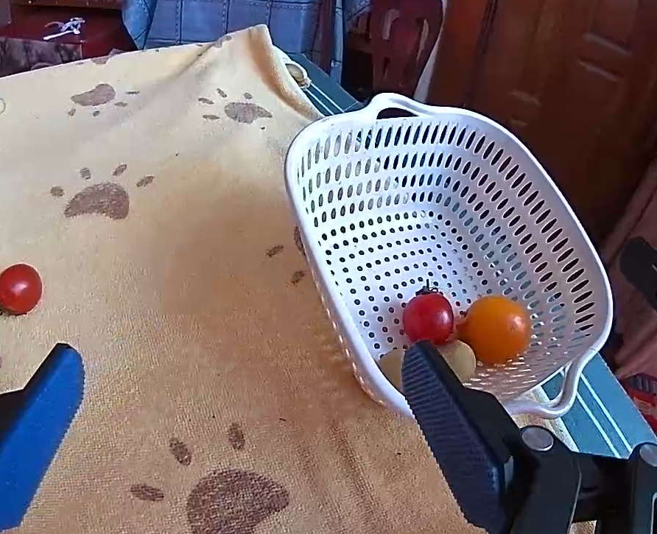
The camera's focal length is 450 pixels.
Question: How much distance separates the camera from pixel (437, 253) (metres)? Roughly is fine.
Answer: roughly 0.29 m

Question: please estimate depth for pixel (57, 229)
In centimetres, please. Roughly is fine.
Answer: roughly 25 cm

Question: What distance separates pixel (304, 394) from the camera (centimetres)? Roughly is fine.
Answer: roughly 22 cm

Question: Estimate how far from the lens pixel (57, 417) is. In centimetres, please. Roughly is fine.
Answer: roughly 9 cm

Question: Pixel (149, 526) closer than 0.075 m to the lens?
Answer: no

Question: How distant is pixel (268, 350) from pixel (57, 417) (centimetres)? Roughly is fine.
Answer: roughly 15 cm

